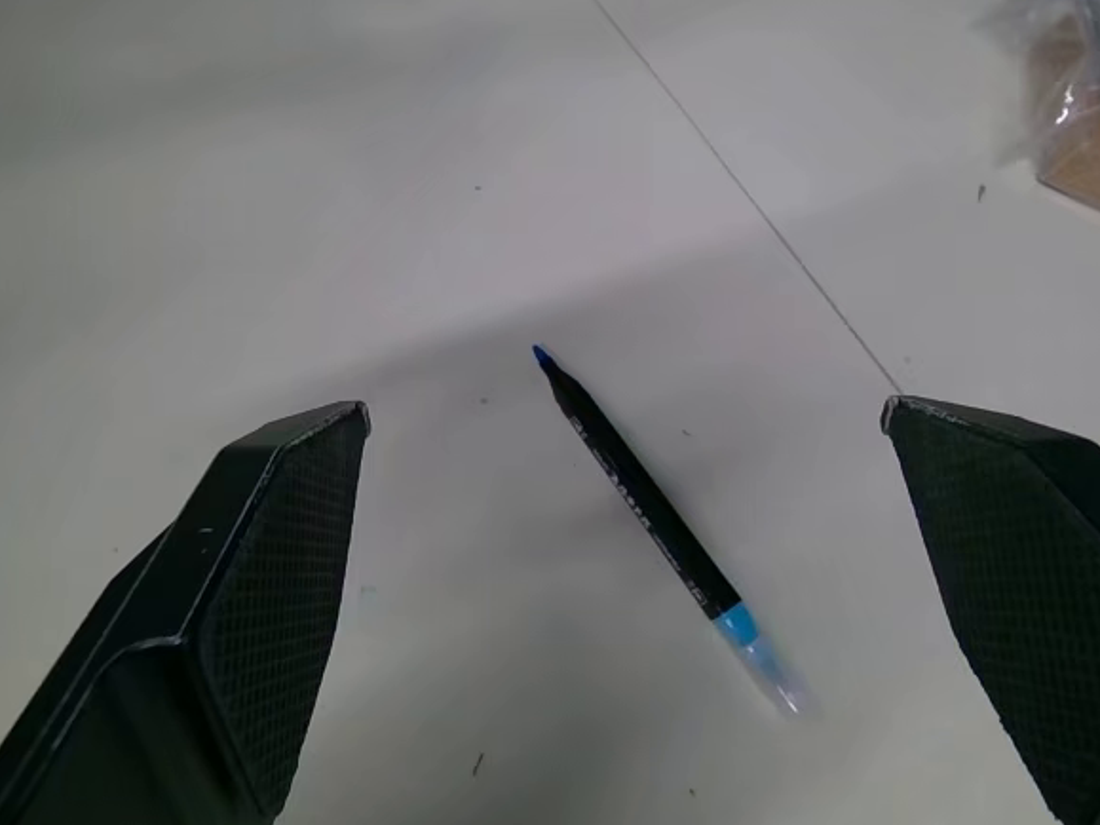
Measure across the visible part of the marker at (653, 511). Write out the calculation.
Actual size ≈ 14.1 cm
Opposite edges: (534, 351), (801, 710)
Size in the image = √((801 − 534)² + (710 − 351)²) = 447 px
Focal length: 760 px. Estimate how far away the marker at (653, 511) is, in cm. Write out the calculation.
Distance from the camera = focal length × actual size / size in the image = 760 × 14.1 / 447 = 24.0 cm
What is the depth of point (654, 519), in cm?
24.2
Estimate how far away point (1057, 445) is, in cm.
7.3
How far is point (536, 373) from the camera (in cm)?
26.4
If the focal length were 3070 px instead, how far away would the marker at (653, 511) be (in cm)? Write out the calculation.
Distance from the camera = focal length × actual size / size in the image = 3070 × 14.1 / 447 = 96.8 cm
